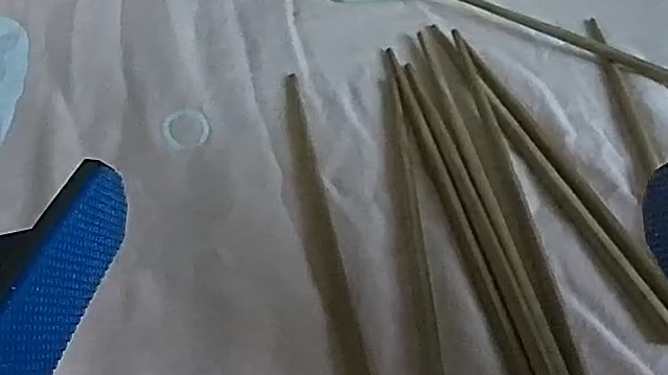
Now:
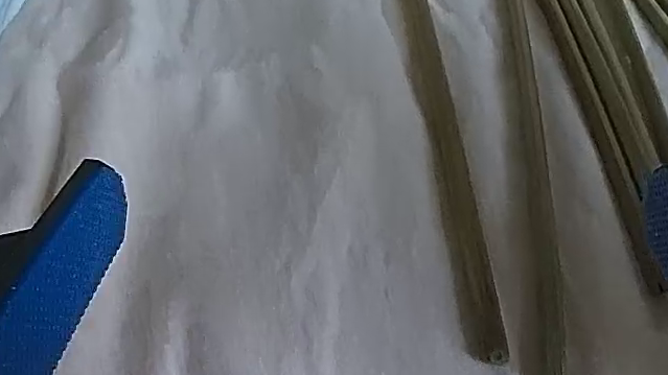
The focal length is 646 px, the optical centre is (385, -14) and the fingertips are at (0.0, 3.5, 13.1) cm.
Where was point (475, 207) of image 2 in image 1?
out of view
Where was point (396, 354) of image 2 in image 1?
out of view
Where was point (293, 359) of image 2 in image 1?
out of view
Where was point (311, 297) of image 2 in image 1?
out of view
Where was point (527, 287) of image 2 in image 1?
out of view
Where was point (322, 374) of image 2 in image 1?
out of view
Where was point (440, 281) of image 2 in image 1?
out of view
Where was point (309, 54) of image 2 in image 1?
[217, 248]
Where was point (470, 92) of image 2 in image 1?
[364, 270]
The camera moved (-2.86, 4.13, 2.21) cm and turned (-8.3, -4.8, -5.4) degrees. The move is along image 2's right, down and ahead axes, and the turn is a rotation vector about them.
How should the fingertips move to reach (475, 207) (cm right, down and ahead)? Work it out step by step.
In image 1: out of view, so can't triangulate
Estimated depth ≈ 20.1 cm
Right of the camera ≈ 2.9 cm
Down from the camera ≈ 7.2 cm
Offset = (right, down, depth) − fingertips = (2.9, 7.2, 20.1) − (0.0, 3.5, 13.1) = (2.9, 3.7, 7.0) cm
Between the fingers? no
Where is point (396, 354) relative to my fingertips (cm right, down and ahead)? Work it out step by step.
In image 1: out of view, so can't triangulate
Estimated depth ≈ 16.3 cm
Right of the camera ≈ 0.3 cm
Down from the camera ≈ 10.5 cm
Offset = (right, down, depth) − fingertips = (0.3, 10.5, 16.3) − (0.0, 3.5, 13.1) = (0.3, 7.0, 3.2) cm
Between the fingers? no
